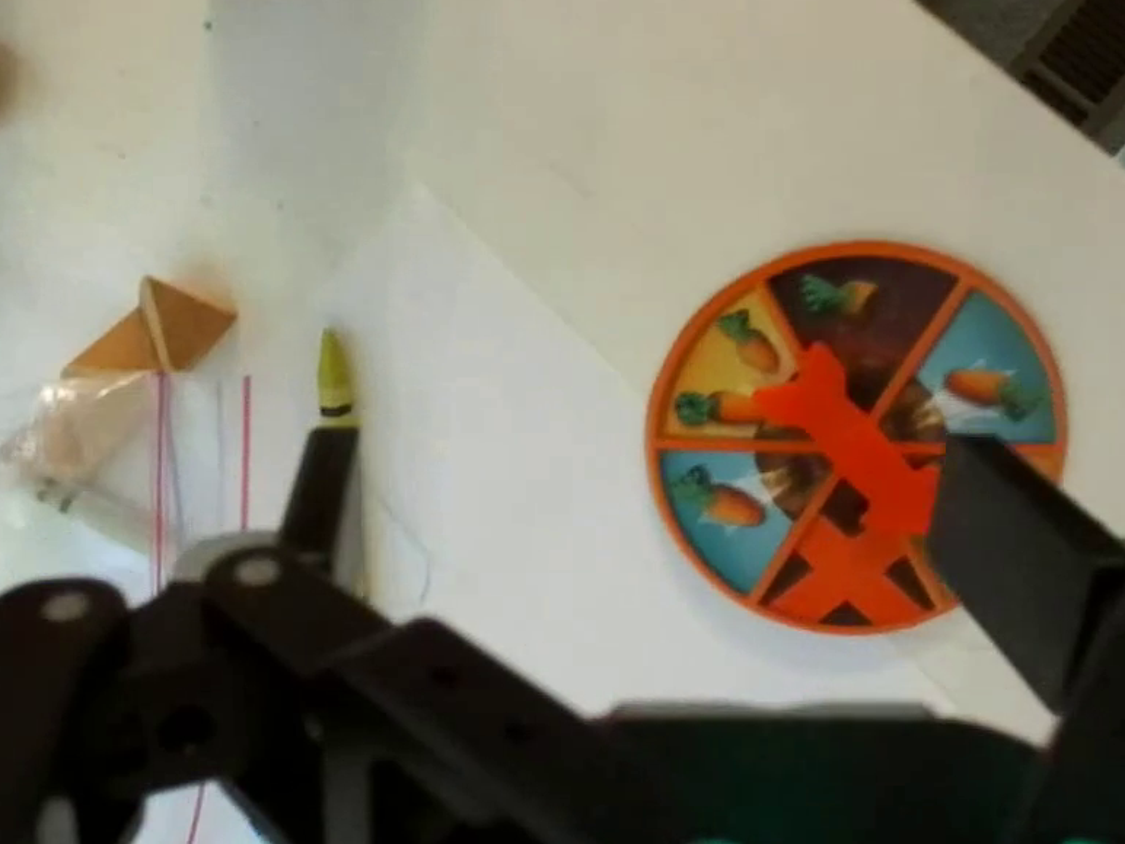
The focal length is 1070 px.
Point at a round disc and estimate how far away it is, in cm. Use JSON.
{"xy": [819, 470], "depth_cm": 25.6}
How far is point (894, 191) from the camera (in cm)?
24.2
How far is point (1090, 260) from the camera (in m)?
0.241
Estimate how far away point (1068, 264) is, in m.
0.242
